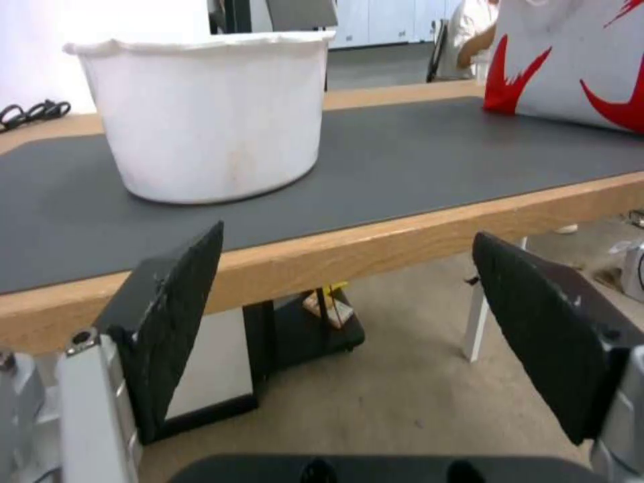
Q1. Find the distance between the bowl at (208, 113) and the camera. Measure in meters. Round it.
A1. 0.24 meters

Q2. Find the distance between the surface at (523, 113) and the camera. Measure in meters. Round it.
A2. 0.49 meters

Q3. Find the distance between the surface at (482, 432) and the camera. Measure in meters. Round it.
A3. 0.99 meters

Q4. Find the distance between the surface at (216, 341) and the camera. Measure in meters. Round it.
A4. 1.01 meters

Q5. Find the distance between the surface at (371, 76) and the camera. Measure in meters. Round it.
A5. 3.20 meters

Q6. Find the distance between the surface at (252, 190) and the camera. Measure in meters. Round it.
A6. 0.28 meters

